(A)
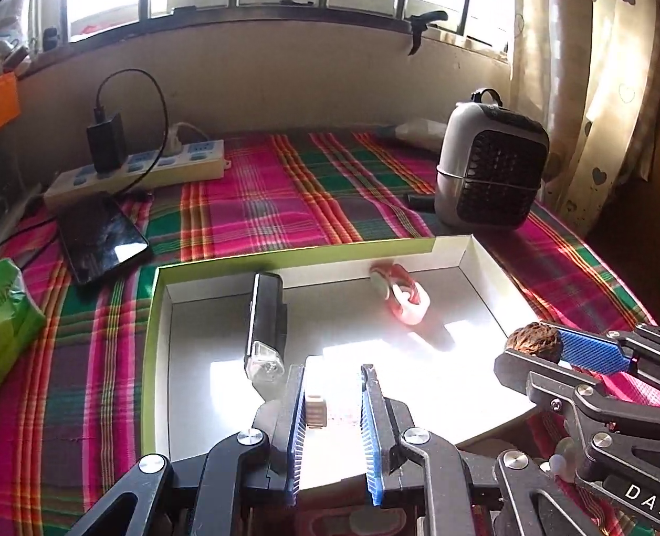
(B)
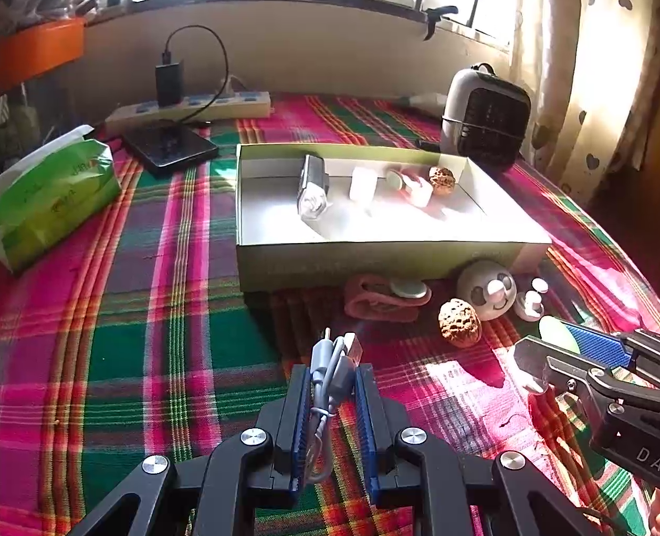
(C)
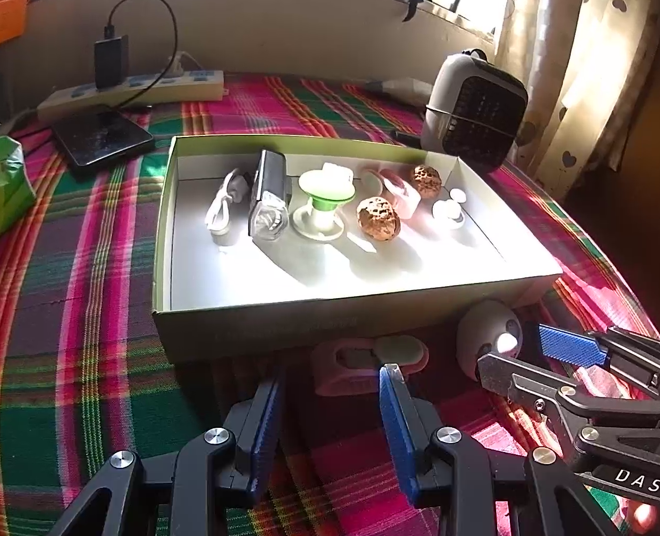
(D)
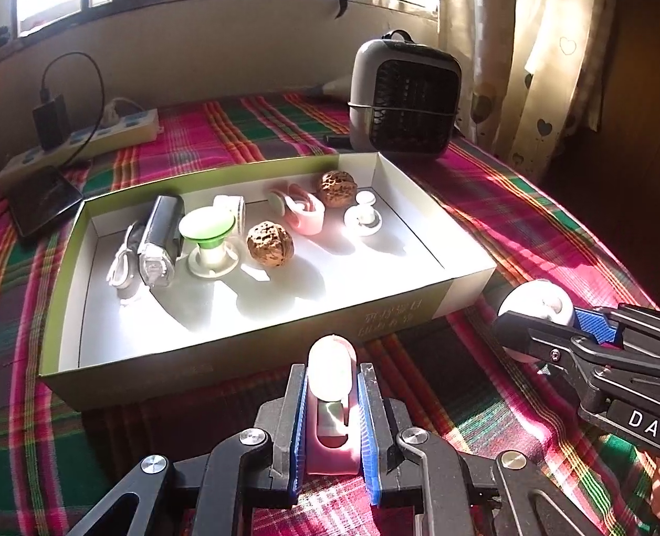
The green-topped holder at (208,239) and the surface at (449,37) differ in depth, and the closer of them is the green-topped holder at (208,239).
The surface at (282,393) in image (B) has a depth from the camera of 15.0 centimeters.
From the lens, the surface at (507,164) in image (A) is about 26.8 centimeters away.
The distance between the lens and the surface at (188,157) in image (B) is 30.1 centimeters.
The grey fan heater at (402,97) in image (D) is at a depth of 28.6 centimeters.
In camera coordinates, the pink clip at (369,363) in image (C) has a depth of 12.4 centimeters.
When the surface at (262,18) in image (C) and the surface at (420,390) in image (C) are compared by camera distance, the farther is the surface at (262,18) in image (C).
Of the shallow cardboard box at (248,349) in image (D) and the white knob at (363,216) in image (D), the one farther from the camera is the white knob.
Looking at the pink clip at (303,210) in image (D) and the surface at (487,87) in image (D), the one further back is the surface at (487,87) in image (D).
